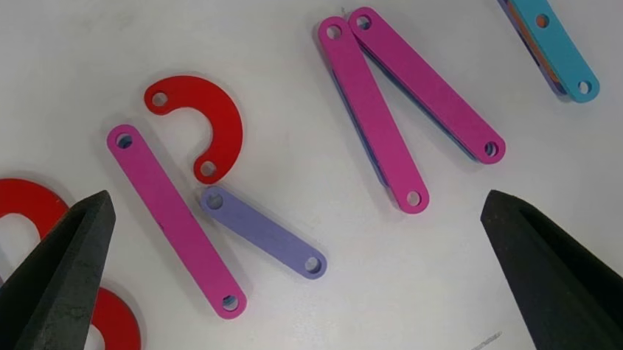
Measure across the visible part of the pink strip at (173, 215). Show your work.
Actual span ≈ 13.1 cm
Opposite edges: (115, 127), (238, 315)
Span in the image = sqrt((238 - 115)^2 + (315 - 127)^2) = 225 px
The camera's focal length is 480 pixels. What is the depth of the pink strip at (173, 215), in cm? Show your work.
Distance = focal length * actual span / span in the image = 480 * 13.1 / 225 = 27.9 cm
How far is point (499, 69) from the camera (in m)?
0.309
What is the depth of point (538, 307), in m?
0.099
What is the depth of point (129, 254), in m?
0.285
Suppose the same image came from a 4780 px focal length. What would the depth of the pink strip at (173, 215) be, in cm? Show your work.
Distance = focal length * actual span / span in the image = 4780 * 13.1 / 225 = 278.3 cm
